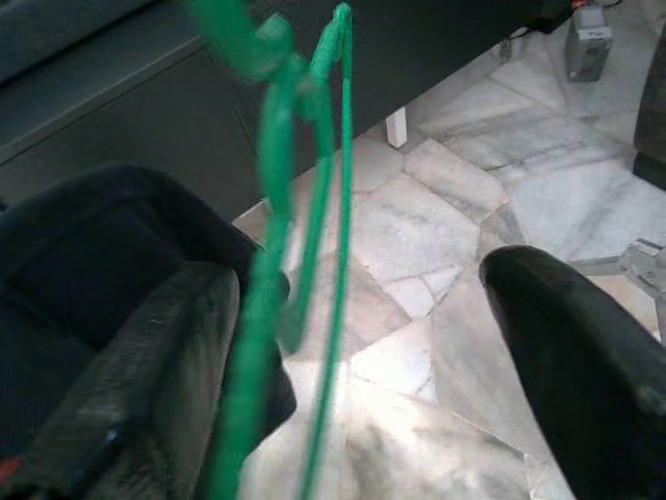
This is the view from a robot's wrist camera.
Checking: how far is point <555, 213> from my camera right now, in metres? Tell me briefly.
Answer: The camera is separated from point <555, 213> by 0.935 metres.
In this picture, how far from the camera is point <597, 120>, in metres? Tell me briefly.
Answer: The depth of point <597, 120> is 1.052 metres.
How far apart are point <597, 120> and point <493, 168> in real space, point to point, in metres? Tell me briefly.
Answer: A straight line from point <597, 120> to point <493, 168> would be 0.295 metres long.
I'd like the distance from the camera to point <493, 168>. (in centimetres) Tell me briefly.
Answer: Looking through the camera, point <493, 168> is about 102.6 centimetres away.
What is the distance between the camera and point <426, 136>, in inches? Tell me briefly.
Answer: The z-distance from the camera to point <426, 136> is 43.9 inches.
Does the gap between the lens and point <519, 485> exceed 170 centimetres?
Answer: No
